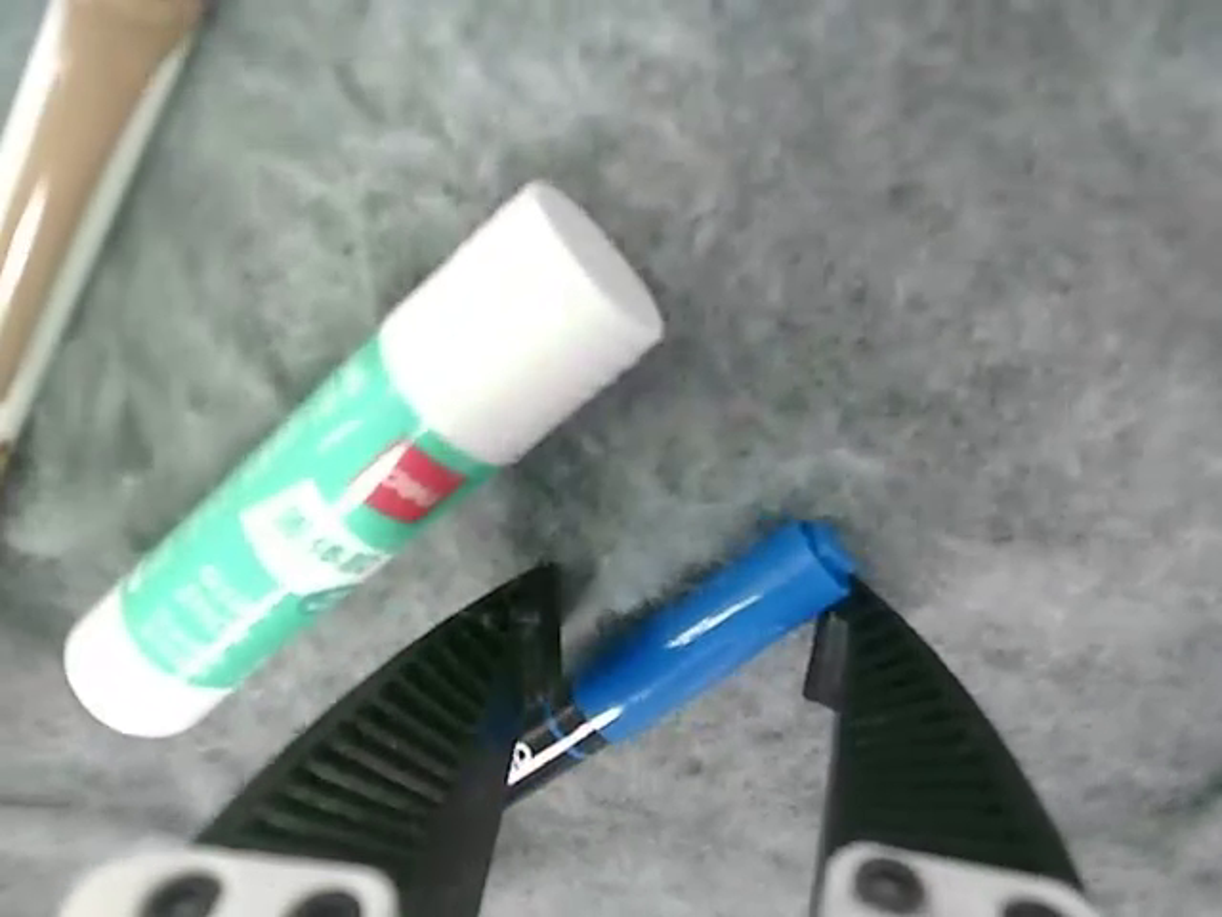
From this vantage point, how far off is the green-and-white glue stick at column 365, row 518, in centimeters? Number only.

9.2

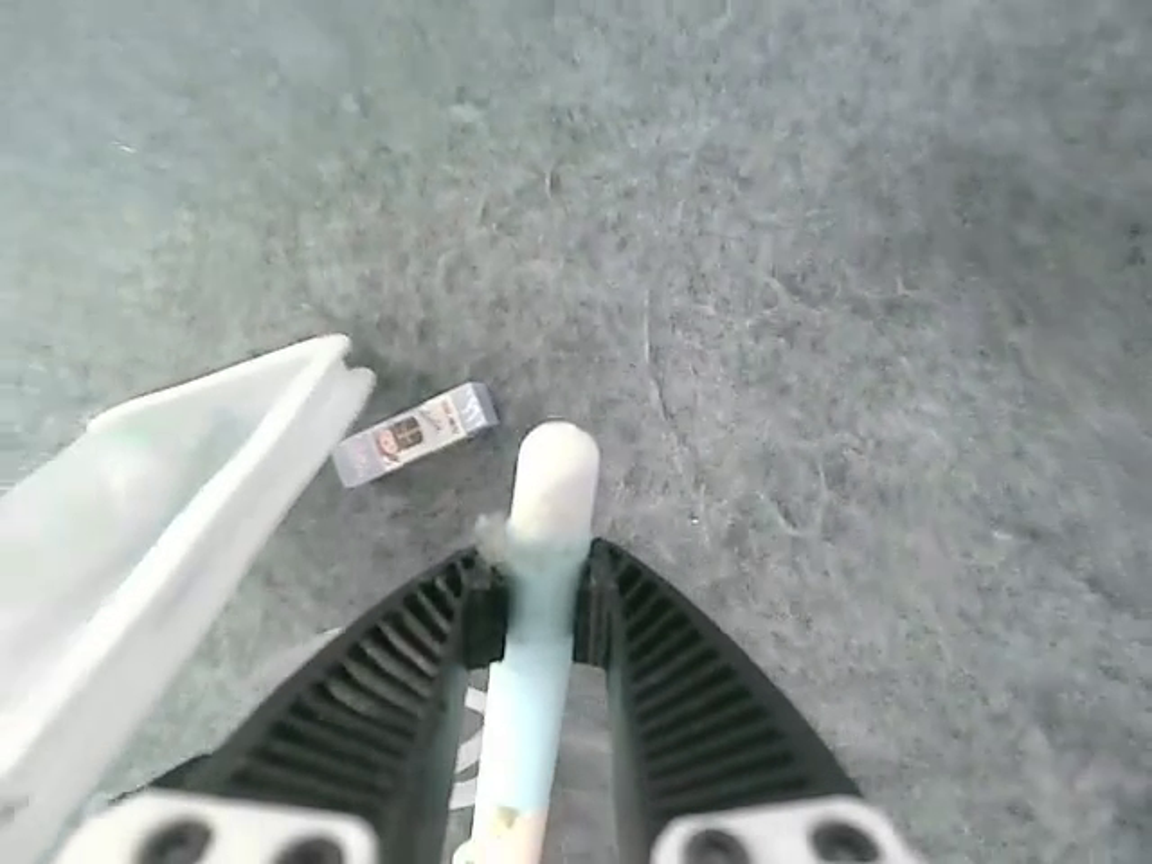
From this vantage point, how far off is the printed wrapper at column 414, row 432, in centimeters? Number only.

29.3

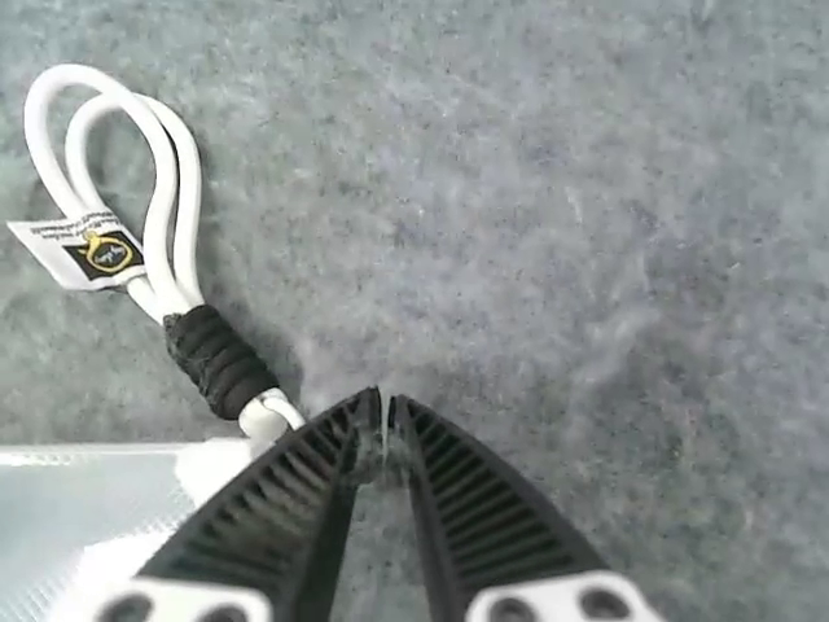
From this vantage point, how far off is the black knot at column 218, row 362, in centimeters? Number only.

15.0

